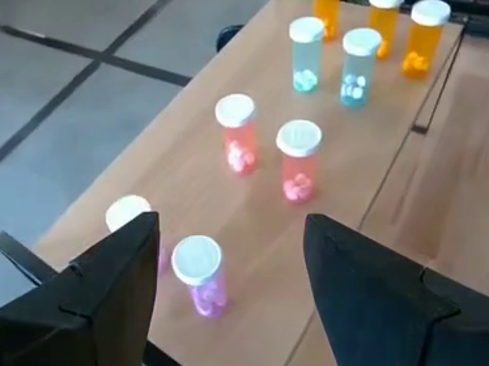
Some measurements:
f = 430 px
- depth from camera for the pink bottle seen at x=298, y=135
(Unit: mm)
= 268
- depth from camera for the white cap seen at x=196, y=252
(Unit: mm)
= 225
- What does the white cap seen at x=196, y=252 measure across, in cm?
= 2.7
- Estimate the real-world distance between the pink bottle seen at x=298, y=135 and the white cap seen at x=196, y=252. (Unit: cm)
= 10.1
